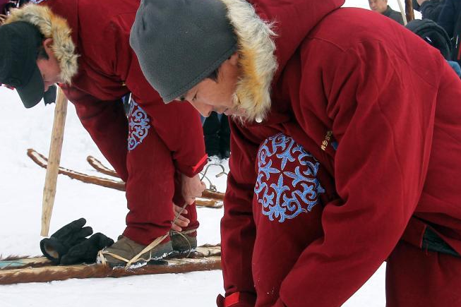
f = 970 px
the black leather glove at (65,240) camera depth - 11.8 feet.
